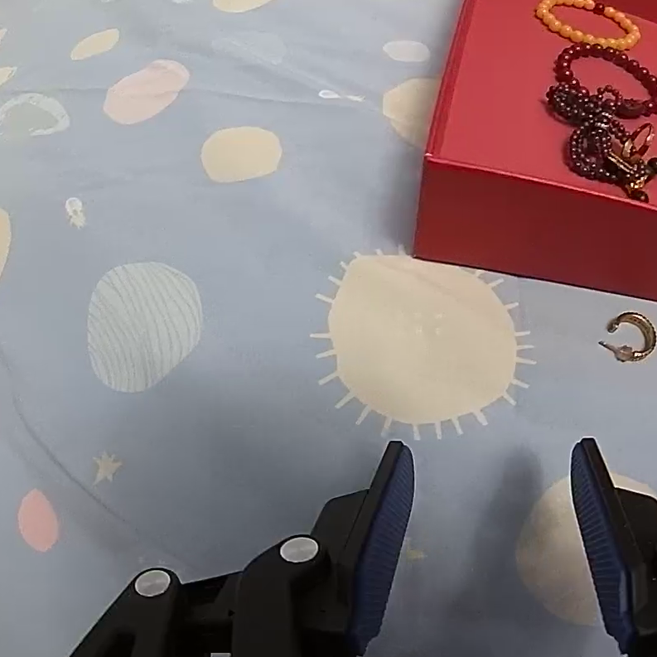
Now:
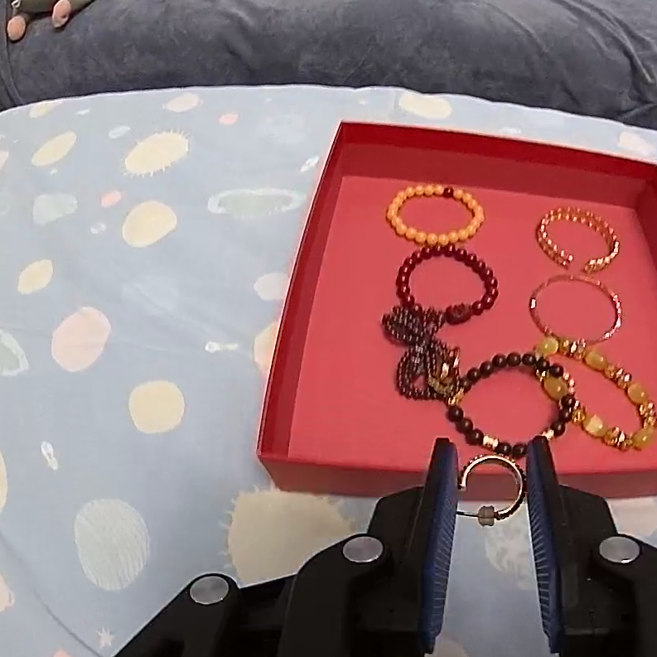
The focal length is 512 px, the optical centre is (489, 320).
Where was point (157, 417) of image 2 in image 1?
[241, 165]
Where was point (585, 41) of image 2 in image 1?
out of view
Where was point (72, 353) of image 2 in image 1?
[132, 105]
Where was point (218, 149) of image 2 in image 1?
out of view
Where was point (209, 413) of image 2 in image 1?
[317, 162]
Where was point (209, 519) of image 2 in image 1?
[302, 288]
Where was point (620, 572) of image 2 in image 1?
on the gripper
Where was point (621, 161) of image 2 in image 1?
out of view
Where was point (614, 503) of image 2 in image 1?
out of view
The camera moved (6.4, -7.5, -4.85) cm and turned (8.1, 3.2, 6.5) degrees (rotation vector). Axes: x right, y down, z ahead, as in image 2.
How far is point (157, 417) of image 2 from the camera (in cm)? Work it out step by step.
In image 1: (241, 165)
Lens distortion: too large to triangulate
Depth by eye ≈ 22.5 cm
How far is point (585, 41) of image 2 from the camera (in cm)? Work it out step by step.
In image 1: out of view, so can't triangulate
Depth by eye ≈ 80.7 cm
